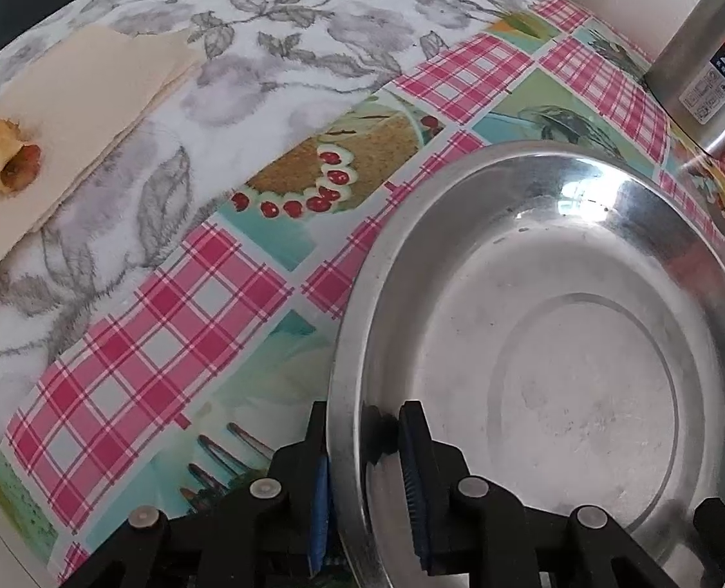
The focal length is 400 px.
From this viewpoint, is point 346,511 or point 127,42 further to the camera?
point 127,42

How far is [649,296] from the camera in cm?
16.4

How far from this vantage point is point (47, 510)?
3.51 inches

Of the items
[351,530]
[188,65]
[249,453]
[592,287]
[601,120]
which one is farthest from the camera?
[601,120]

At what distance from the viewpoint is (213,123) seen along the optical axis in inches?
6.64

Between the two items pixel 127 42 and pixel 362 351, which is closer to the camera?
pixel 362 351

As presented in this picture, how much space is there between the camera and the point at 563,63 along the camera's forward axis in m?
0.249

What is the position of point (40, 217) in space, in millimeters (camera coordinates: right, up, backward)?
(-144, 37, -132)

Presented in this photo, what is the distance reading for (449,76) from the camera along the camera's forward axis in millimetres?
209

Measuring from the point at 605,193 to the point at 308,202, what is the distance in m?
0.141

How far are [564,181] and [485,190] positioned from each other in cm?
4.8

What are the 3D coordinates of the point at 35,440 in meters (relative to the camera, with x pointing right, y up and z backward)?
(-0.115, -0.050, -0.096)

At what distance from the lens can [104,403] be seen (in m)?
0.109

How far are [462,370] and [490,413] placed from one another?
0.063ft

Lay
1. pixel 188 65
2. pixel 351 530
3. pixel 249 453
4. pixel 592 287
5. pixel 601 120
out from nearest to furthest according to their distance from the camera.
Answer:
pixel 351 530 → pixel 249 453 → pixel 592 287 → pixel 188 65 → pixel 601 120

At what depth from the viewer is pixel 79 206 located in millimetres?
142

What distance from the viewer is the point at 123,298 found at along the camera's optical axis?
12.9 cm

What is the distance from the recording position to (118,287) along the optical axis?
0.130 metres

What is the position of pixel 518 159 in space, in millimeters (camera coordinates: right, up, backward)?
(62, 54, -144)

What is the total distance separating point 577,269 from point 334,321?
0.113 metres

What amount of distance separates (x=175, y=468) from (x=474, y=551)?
0.093 metres

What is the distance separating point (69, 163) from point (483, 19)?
0.309m

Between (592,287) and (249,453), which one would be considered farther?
(592,287)
